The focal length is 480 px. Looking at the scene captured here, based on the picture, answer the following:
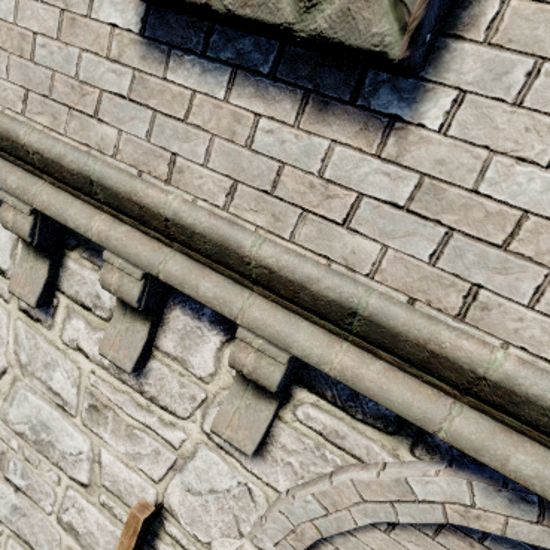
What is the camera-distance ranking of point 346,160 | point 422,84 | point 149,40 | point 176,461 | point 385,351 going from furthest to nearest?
point 176,461, point 149,40, point 385,351, point 346,160, point 422,84

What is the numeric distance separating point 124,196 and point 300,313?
44.3 inches

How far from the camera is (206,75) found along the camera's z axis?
7.48ft

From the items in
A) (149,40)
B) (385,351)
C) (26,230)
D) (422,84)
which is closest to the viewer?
(422,84)

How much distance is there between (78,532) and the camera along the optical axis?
394 cm

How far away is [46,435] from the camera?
154 inches

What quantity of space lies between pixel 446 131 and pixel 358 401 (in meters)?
1.48

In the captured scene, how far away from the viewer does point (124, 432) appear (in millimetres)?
3508

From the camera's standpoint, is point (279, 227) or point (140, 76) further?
point (140, 76)

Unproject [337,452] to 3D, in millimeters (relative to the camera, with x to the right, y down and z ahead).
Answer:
(358, 1058, 2829)

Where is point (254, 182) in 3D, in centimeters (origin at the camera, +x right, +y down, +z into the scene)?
(-11, -42, 226)

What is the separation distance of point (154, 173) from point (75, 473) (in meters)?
2.85

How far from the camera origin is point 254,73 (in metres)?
2.19

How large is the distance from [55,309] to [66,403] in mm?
816

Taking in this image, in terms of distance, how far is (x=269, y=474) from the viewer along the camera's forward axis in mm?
3040

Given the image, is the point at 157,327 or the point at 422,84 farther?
the point at 157,327

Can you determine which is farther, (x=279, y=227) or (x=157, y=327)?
(x=157, y=327)

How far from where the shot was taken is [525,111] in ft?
6.06

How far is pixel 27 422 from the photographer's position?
3983 mm

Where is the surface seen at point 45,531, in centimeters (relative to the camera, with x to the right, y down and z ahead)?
(-222, 249, 414)

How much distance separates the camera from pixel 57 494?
156 inches

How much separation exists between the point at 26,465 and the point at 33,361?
114 cm

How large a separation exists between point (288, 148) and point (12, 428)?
3.74m
